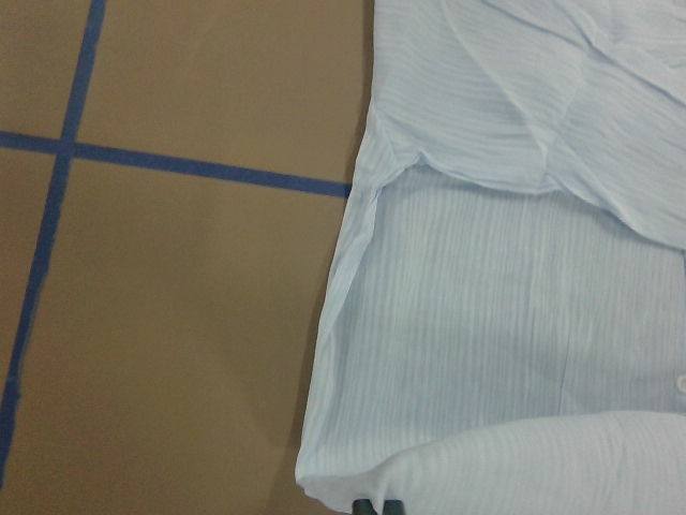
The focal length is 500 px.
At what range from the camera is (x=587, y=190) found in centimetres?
35.2

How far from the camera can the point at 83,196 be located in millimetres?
304

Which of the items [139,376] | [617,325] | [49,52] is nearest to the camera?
[139,376]

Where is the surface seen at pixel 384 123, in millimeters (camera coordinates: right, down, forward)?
(27, -92, 337)

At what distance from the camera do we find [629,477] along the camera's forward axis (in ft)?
0.75

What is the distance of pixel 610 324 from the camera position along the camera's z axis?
1.122 feet

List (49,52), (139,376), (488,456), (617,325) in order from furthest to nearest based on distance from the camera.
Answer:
(617,325)
(49,52)
(139,376)
(488,456)

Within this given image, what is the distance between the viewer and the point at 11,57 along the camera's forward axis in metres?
0.31

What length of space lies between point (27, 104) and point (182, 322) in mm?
167

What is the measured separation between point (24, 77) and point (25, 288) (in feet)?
0.43

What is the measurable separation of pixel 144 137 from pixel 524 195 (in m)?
0.26

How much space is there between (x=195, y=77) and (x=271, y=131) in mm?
61

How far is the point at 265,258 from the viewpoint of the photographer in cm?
31.4

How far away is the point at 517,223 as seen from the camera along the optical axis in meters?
0.34

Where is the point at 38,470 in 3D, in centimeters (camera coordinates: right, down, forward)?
(-17.1, 11.8, 27.8)

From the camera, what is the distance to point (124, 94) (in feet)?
1.04

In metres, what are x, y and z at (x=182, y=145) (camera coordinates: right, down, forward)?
(-0.102, -0.073, 0.318)

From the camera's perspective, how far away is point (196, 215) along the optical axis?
1.024 feet

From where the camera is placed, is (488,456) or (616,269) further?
(616,269)

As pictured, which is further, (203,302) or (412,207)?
(412,207)

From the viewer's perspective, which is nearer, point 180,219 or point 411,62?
point 180,219

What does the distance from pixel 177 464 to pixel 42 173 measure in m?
0.19

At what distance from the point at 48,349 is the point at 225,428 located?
0.11 m
